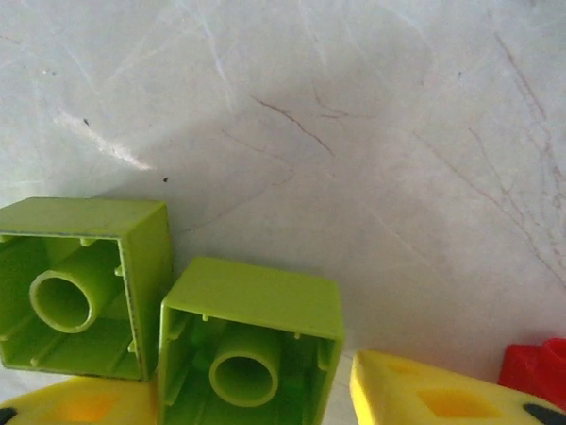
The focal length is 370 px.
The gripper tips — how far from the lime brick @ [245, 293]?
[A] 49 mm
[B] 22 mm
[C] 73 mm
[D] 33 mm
D
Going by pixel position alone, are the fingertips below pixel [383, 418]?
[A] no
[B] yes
A
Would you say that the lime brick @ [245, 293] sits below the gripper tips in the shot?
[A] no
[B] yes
A
